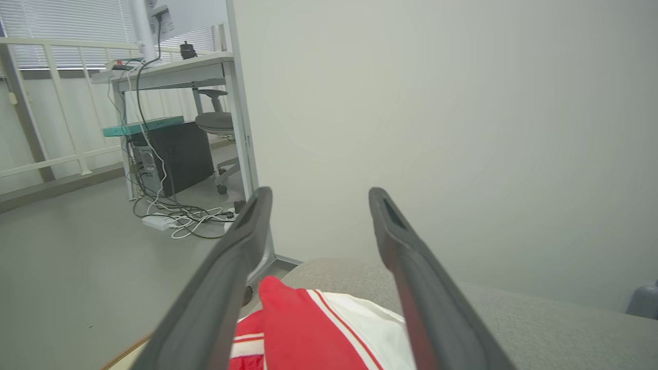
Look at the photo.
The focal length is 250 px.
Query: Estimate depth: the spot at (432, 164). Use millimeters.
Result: 572 mm.
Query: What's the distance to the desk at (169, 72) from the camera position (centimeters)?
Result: 107.1 cm.
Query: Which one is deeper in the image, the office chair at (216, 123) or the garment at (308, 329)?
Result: The office chair.
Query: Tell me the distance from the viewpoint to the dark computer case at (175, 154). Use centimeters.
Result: 171.0 cm.
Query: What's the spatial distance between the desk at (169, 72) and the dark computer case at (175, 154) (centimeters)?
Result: 79.4 cm.
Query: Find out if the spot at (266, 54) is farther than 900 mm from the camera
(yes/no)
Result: No.
